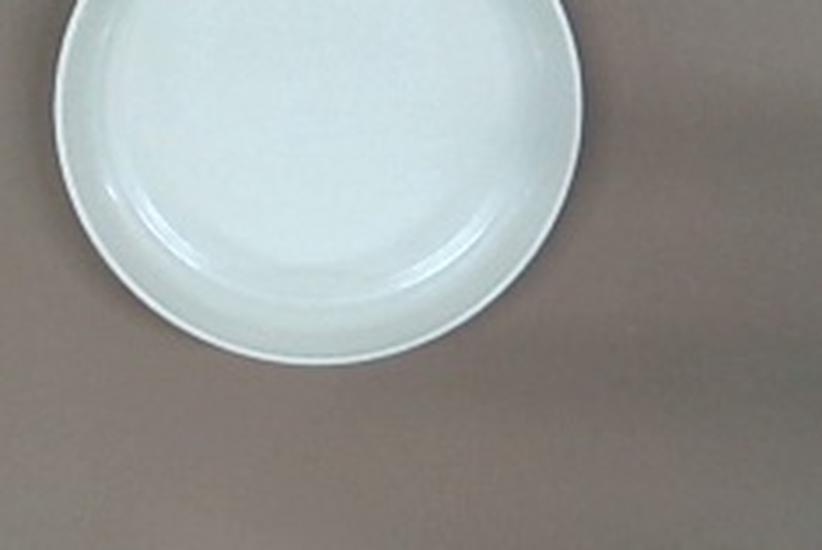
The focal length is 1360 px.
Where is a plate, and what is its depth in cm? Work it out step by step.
Position in the image: (323, 75)
Opposite edges: (57, 106), (578, 106)
Apparent size = 578 − 57 = 521 px
Physical size ≈ 19.7 cm
Distance = focal length × physical size / apparent size = 1360 × 19.7 / 521 = 51.4 cm
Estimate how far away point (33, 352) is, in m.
0.564
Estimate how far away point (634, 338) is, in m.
0.576
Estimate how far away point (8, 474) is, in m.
0.584
